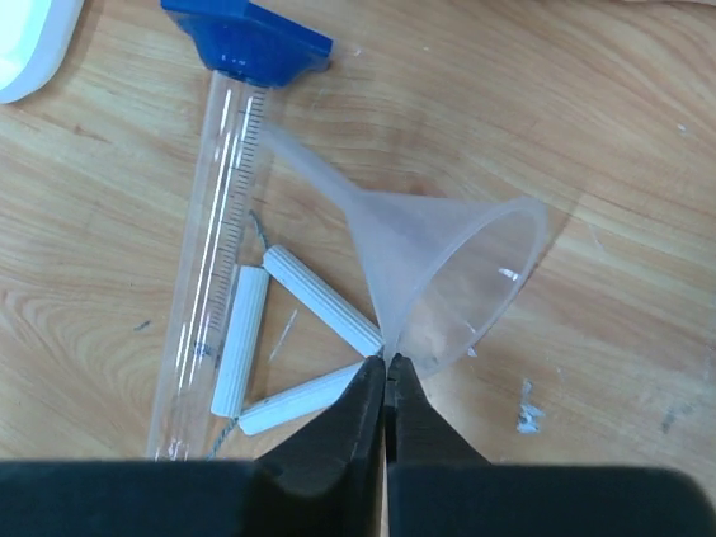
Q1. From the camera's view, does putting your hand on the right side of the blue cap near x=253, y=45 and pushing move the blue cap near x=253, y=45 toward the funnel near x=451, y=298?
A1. No.

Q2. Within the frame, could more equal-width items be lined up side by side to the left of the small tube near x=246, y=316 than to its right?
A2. No.

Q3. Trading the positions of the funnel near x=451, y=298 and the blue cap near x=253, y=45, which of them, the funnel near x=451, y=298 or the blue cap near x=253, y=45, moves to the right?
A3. The blue cap.

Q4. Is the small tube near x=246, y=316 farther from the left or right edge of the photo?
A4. Right.

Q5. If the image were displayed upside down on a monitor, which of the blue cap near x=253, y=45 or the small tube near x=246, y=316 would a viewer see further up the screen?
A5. The small tube.

